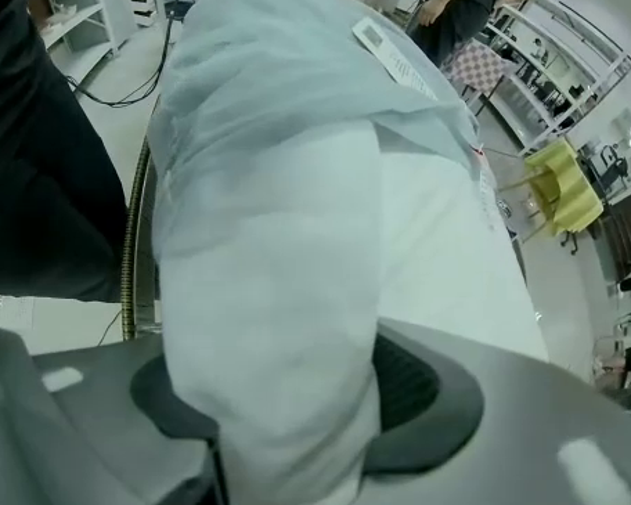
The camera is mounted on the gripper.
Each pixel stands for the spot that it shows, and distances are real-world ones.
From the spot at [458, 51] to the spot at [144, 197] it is 2488 mm.
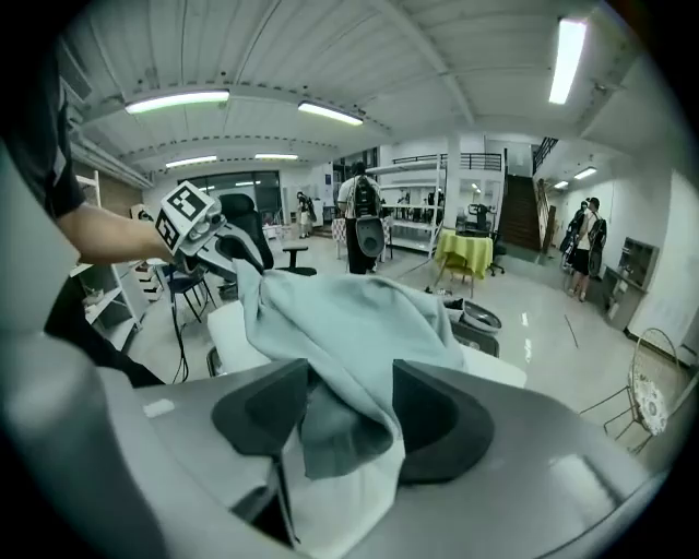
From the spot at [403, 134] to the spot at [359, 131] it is 1072 mm.
